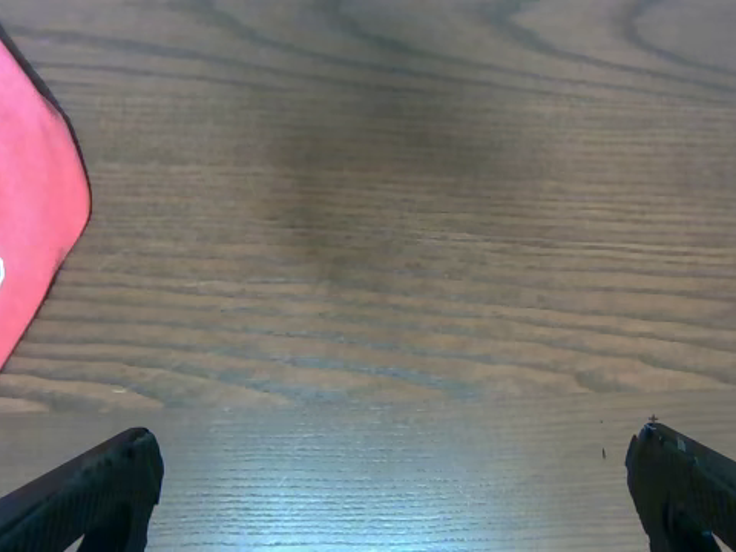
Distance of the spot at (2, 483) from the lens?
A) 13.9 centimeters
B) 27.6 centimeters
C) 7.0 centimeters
B
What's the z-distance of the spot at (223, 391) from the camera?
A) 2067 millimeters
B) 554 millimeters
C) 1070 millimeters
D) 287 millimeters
D
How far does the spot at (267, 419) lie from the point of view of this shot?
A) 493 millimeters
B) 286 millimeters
B
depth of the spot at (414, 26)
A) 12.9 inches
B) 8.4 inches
A
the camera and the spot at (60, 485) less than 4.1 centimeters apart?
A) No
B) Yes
A
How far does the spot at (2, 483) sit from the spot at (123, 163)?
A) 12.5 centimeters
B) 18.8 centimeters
B
